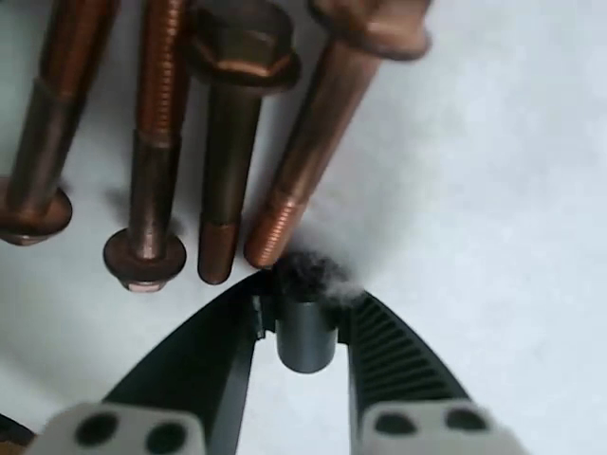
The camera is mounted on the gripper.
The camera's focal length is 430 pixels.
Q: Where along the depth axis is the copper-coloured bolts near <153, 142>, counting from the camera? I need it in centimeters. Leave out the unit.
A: 8.8
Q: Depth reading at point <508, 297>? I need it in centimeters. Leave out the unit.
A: 11.4
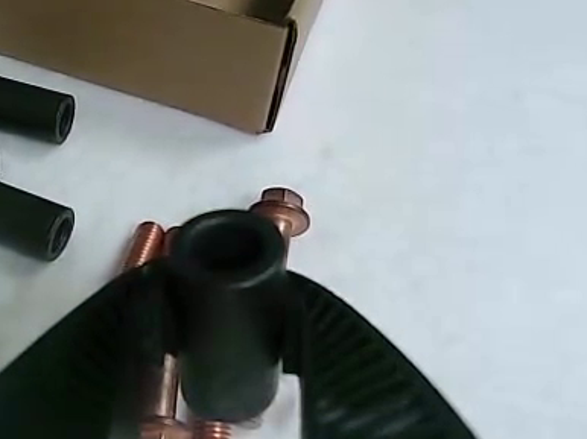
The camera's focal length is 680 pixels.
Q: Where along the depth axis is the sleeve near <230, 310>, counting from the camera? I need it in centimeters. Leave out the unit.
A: 12.6
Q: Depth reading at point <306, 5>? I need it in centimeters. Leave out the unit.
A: 23.2
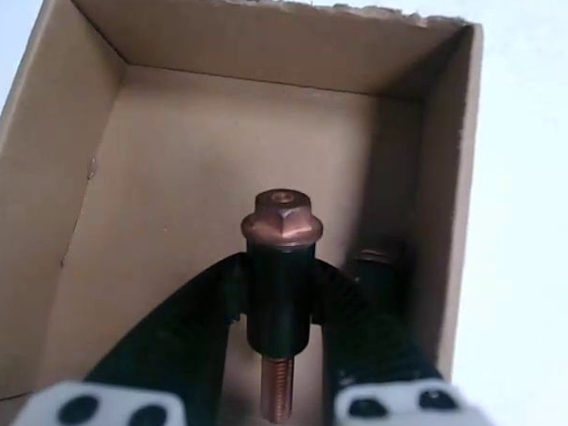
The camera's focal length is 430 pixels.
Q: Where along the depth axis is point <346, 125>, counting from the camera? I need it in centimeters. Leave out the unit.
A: 18.8
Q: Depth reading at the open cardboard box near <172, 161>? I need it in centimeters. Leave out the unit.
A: 19.5
